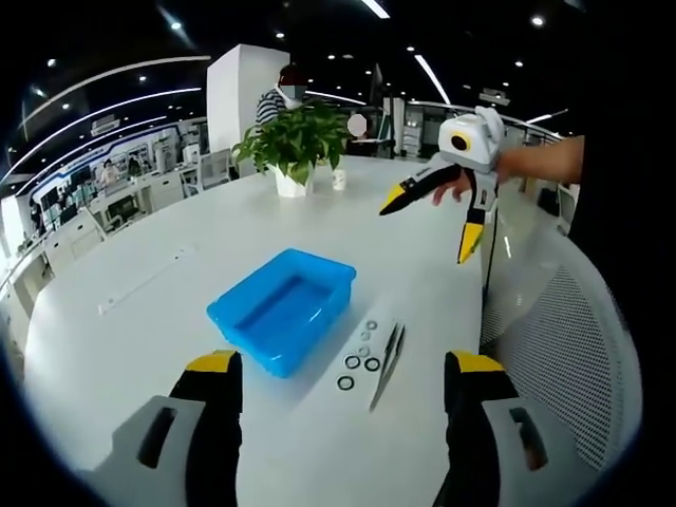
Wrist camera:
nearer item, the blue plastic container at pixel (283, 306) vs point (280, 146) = blue plastic container at pixel (283, 306)
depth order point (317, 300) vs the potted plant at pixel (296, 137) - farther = potted plant at pixel (296, 137)
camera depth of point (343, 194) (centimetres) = 75.8
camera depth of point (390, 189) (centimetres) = 83.5
